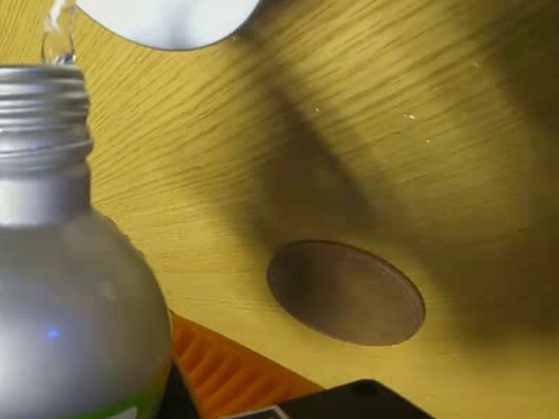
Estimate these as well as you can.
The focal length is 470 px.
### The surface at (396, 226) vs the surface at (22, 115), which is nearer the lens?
The surface at (22, 115) is nearer the lens.

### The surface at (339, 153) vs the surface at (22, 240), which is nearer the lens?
The surface at (22, 240) is nearer the lens.

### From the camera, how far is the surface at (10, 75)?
The depth is 67 millimeters.

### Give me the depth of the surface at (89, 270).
Depth: 79 millimeters.

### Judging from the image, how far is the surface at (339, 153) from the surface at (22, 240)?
Approximately 142 millimeters.

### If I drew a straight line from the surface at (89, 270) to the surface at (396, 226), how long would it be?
I get 161 millimeters.

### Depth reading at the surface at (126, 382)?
About 83 millimeters from the camera.

